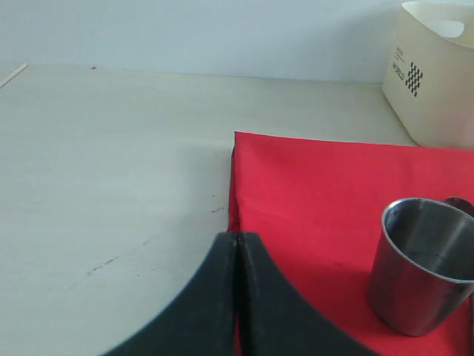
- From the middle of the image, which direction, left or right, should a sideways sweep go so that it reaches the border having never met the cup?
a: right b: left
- b
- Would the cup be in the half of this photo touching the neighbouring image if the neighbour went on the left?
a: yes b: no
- b
